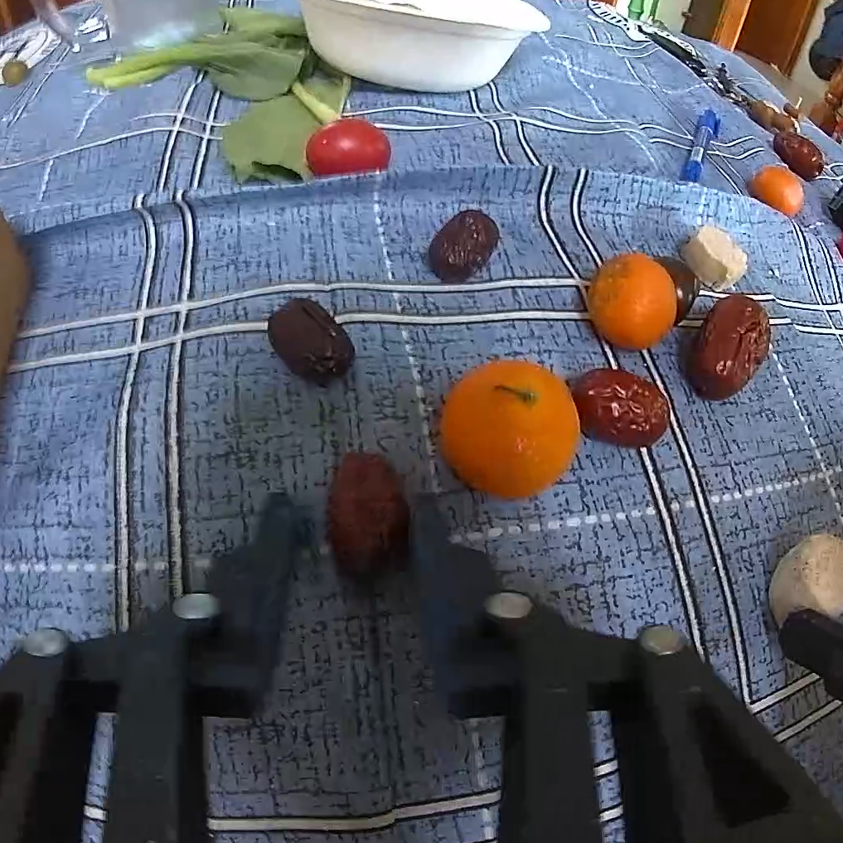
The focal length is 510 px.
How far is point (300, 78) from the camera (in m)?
0.24
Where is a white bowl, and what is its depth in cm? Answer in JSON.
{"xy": [458, 35], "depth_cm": 19.6}
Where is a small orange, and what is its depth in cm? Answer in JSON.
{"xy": [509, 428], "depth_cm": 11.2}
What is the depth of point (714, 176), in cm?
22.5
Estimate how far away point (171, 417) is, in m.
0.14
